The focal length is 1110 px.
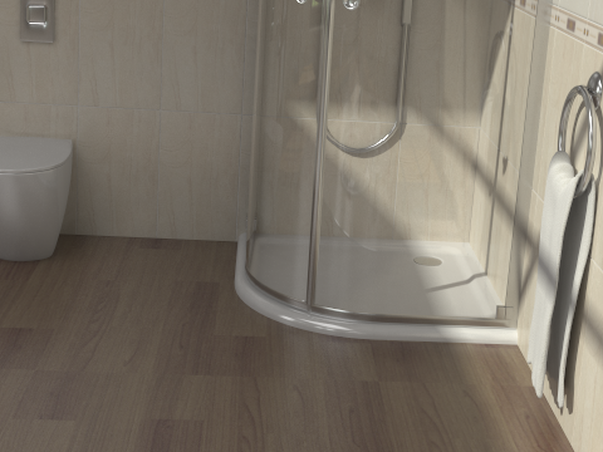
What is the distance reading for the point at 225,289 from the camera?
12.6ft

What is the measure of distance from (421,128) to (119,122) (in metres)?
1.35

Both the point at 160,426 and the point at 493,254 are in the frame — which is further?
the point at 493,254

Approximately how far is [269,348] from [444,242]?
24.5 inches

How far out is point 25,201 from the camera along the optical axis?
3768 mm

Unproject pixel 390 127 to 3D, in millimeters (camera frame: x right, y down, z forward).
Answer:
(266, -296, 3324)

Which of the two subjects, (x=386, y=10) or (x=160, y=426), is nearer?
(x=160, y=426)

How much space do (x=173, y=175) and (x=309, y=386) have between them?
136 centimetres

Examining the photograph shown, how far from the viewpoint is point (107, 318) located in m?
3.54

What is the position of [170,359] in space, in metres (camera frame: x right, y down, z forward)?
(-0.38, 0.38, 3.28)

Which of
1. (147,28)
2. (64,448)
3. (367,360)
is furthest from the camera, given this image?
(147,28)

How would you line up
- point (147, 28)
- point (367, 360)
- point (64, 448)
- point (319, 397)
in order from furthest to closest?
point (147, 28) > point (367, 360) > point (319, 397) > point (64, 448)

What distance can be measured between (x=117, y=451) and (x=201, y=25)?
1836mm

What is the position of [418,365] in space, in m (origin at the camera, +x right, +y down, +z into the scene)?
(0.35, 0.41, 3.32)

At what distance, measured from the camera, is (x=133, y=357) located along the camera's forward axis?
328 cm

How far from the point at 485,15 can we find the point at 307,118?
626mm

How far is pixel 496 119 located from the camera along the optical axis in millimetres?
3324

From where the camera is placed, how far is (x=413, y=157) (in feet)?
11.0

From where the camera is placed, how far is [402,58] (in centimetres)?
326

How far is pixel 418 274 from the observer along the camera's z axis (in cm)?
347

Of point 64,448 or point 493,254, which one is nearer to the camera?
point 64,448

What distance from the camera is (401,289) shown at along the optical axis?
3479 mm

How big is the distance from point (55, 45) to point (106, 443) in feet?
5.92
